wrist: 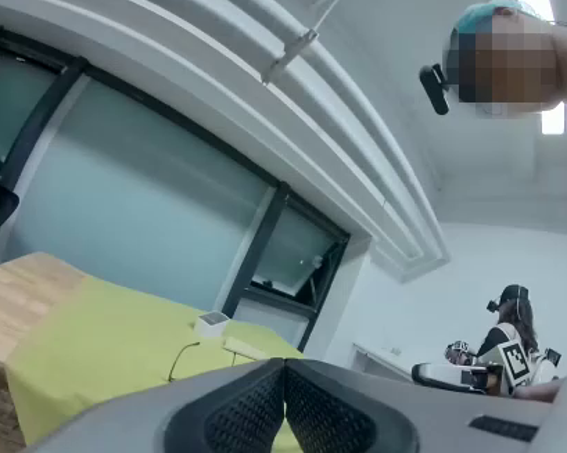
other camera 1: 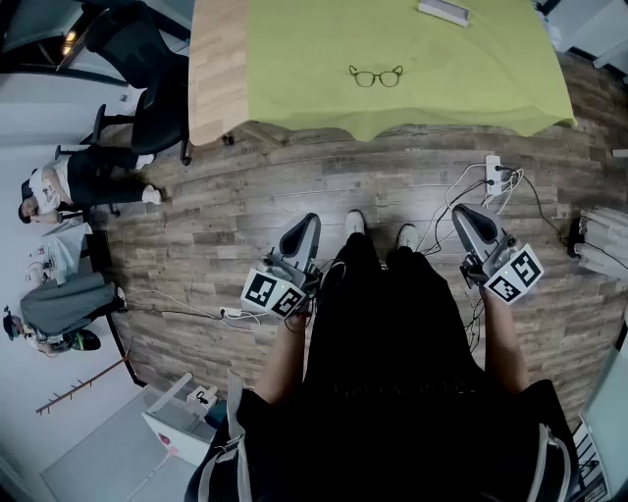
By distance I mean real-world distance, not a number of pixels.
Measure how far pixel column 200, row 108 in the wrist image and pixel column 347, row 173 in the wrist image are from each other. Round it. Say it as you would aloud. Four feet
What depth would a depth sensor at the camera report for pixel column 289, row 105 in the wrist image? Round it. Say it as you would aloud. Four feet
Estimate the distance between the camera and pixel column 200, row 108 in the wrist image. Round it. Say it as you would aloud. Four feet
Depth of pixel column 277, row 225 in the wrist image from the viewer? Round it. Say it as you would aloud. Six feet
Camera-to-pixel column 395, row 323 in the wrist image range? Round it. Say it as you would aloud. Seven feet
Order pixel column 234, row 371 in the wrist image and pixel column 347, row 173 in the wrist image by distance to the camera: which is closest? Pixel column 234, row 371 in the wrist image
